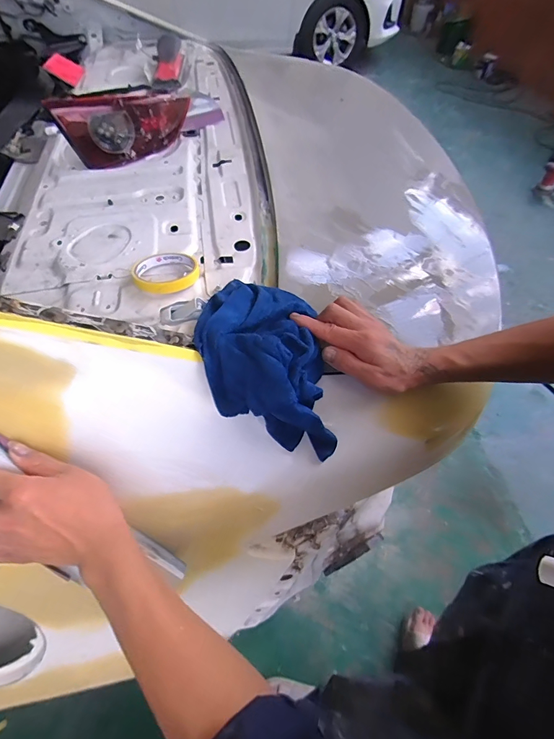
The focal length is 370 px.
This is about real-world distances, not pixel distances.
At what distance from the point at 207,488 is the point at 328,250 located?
38.7 centimetres

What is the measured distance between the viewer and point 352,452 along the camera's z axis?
446 millimetres

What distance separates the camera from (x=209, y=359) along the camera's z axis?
1.310 ft

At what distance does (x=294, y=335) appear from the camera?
41.6 centimetres

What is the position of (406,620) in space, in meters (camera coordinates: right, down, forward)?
(0.410, 0.793, 1.172)

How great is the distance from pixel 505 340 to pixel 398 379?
0.133 metres

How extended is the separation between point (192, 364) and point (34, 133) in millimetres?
922

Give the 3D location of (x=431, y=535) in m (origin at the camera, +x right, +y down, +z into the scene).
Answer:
(0.544, 0.585, 1.304)

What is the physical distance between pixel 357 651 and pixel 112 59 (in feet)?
5.960

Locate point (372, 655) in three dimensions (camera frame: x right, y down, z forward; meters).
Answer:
(0.288, 0.861, 1.116)

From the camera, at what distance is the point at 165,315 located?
474 mm

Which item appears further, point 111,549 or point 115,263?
point 115,263

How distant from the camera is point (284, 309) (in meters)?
0.437

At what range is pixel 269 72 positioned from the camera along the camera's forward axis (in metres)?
0.874

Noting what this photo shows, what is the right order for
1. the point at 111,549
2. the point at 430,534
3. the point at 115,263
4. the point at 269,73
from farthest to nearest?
the point at 430,534 > the point at 269,73 > the point at 115,263 > the point at 111,549

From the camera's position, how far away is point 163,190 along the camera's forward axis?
0.639m

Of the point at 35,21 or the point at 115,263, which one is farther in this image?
the point at 35,21

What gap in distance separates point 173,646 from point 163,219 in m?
0.553

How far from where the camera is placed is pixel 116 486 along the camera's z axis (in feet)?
1.271

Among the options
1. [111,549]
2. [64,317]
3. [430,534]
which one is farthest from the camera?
[430,534]

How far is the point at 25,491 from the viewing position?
31.8cm

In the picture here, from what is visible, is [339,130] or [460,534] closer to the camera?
[339,130]

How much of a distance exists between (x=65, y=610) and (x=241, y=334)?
0.389 metres
